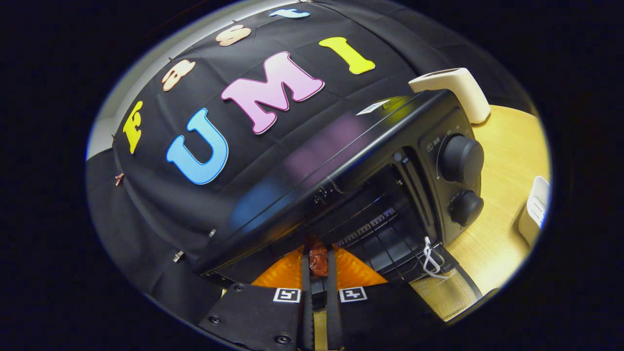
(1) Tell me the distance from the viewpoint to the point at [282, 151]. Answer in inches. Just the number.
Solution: 23.1
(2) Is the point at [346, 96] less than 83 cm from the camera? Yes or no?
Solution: yes
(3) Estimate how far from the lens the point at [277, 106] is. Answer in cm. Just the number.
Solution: 53.3
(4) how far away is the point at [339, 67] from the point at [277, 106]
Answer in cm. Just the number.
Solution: 33.7
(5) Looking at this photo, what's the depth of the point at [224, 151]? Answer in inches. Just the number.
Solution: 21.9
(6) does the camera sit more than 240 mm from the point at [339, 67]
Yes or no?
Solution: yes
